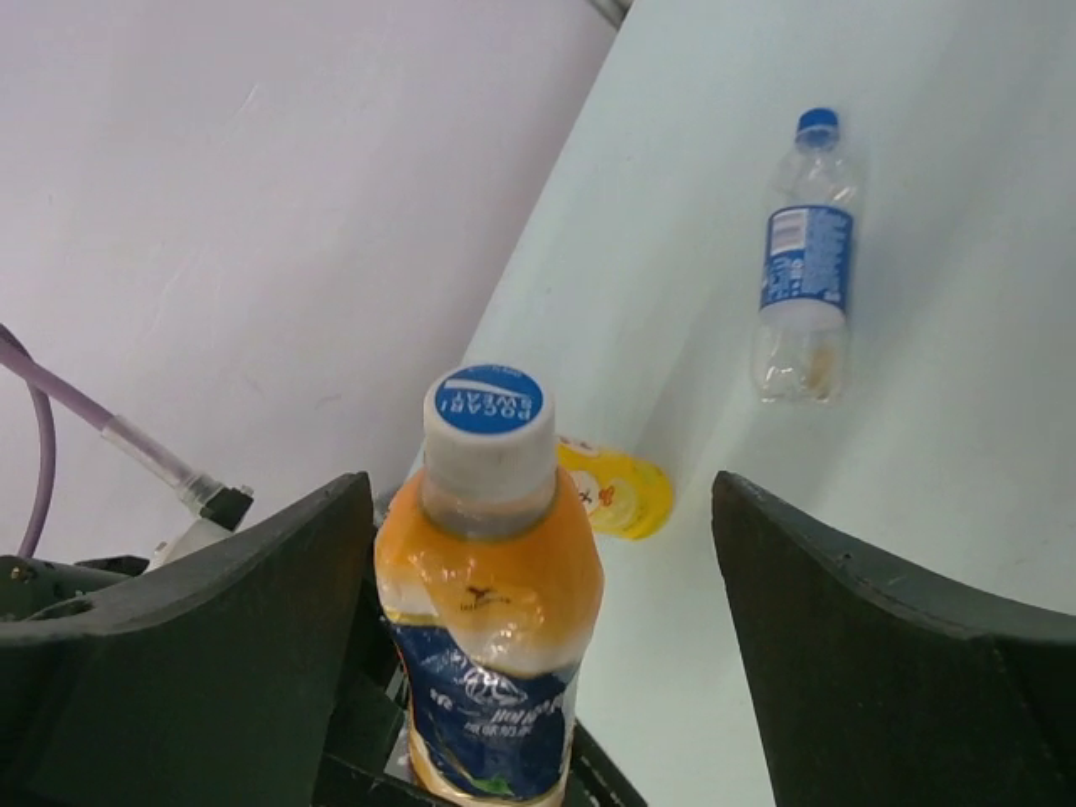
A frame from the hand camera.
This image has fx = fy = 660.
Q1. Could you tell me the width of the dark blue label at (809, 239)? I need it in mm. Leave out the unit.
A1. 58

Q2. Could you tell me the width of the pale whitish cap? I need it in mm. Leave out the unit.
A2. 28

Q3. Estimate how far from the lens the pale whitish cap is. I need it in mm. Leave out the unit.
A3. 142

